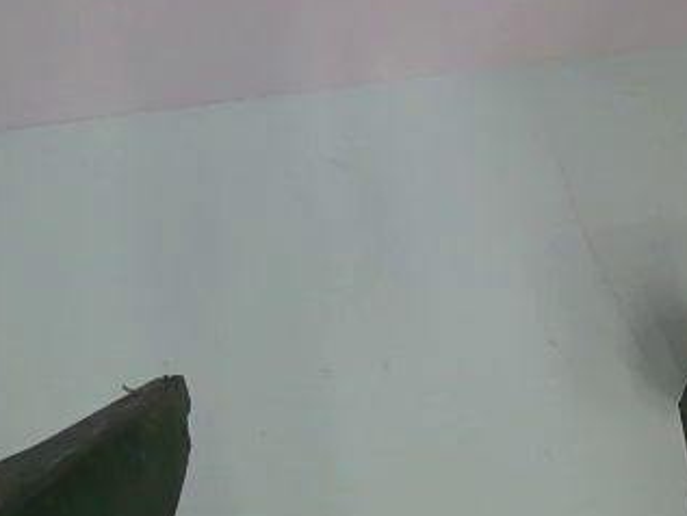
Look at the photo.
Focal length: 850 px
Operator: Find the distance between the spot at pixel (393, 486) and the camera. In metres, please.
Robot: 0.415 metres
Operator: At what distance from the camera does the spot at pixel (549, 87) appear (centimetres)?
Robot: 60.2 centimetres
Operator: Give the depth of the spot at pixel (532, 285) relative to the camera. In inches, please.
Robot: 19.2 inches
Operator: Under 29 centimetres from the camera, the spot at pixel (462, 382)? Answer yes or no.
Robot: no
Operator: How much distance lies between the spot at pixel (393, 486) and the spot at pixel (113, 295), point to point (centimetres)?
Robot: 20.5 centimetres
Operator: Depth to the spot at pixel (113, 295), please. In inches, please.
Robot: 20.1 inches
